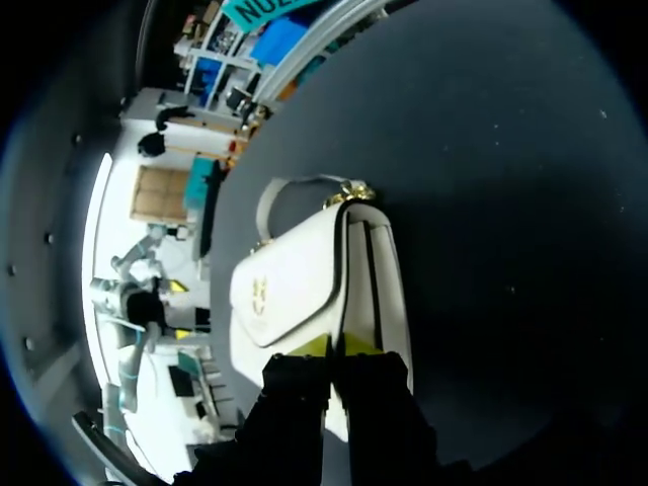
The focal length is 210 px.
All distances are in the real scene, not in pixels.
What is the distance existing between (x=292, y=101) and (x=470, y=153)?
33.1cm

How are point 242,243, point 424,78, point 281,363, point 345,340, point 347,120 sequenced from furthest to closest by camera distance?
1. point 242,243
2. point 347,120
3. point 424,78
4. point 345,340
5. point 281,363

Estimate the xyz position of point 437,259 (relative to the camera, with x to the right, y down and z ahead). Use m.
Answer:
(0.059, 0.004, 0.113)

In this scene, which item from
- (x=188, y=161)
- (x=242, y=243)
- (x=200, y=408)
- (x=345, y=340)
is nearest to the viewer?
(x=345, y=340)

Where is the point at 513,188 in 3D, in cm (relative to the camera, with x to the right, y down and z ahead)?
(9.2, -3.3, 7.9)

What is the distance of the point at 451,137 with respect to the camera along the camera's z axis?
0.11 metres

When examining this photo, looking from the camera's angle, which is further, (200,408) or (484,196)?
(200,408)

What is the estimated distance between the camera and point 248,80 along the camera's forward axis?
6.934ft

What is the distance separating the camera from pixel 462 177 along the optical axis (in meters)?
0.10

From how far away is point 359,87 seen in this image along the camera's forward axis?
0.17 meters

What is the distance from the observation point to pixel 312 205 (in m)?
0.22

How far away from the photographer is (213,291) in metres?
0.66

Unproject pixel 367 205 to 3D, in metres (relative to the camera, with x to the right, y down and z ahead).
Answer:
(0.019, -0.028, 0.125)

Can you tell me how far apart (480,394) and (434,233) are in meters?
0.10

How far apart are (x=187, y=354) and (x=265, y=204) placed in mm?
2145

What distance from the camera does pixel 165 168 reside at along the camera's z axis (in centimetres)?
235.7

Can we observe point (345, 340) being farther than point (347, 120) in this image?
No

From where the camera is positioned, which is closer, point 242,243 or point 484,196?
point 484,196

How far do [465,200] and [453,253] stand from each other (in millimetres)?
31

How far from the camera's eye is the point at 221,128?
8.792 ft

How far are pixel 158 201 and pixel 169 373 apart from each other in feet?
7.96

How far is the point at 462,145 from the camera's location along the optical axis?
0.333ft

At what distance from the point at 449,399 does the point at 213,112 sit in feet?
12.81
